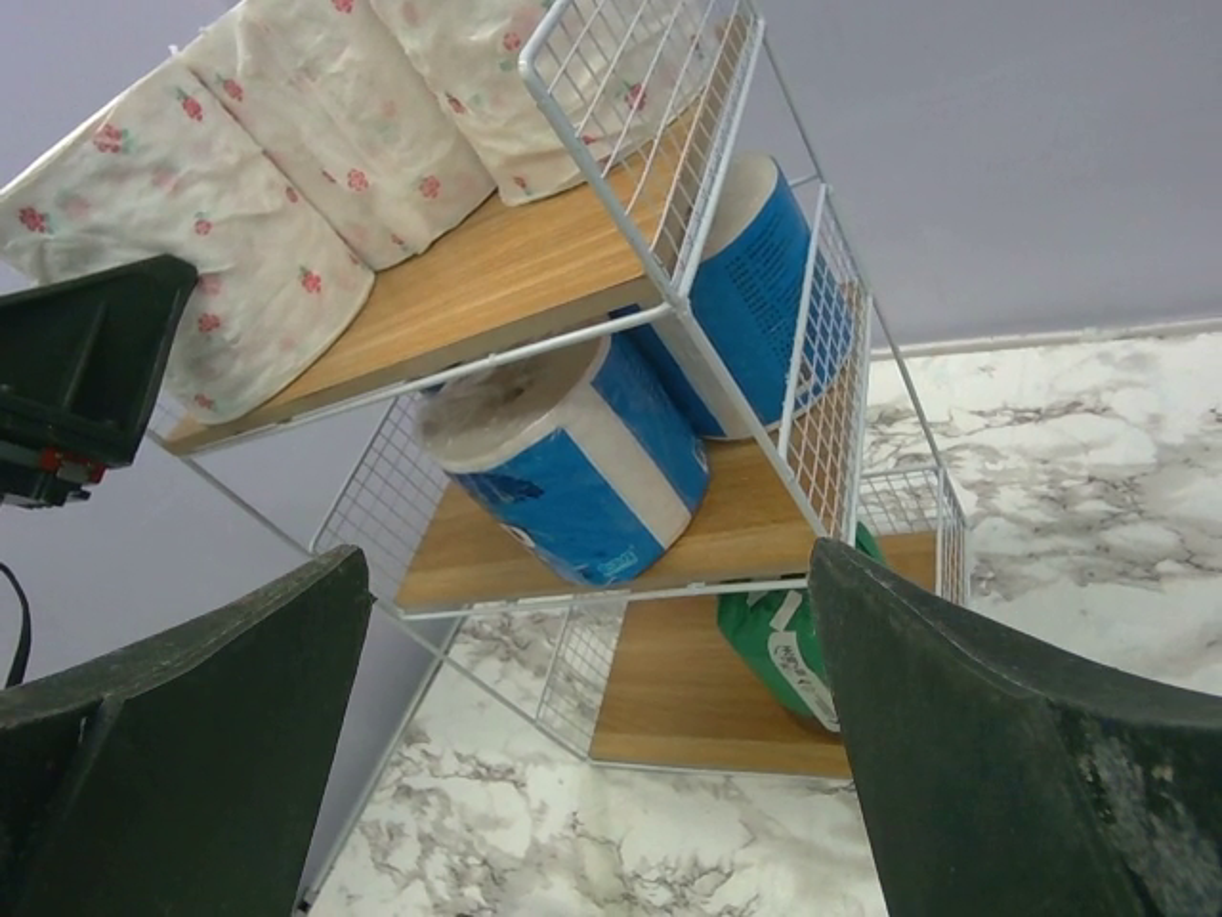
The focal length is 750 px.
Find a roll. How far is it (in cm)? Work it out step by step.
Position in the image: (566, 440)
Endpoints: (496, 517), (659, 386)
Size in the image = √((659 − 496)² + (517 − 386)²) = 209 px
Physical size ≈ 9.5 cm
Distance from the camera = focal length × physical size ÷ size in the image = 750 × 9.5 ÷ 209 = 34.1 cm
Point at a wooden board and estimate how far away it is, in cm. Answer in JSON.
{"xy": [684, 705], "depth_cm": 59.6}
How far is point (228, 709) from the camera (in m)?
0.10
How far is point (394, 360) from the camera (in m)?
0.28
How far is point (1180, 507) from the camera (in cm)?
49.7
